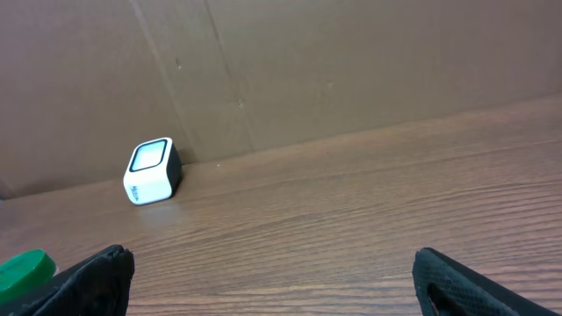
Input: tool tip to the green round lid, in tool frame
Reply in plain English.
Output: Roughly 276 millimetres to the left, 172 millimetres down and 157 millimetres forward.
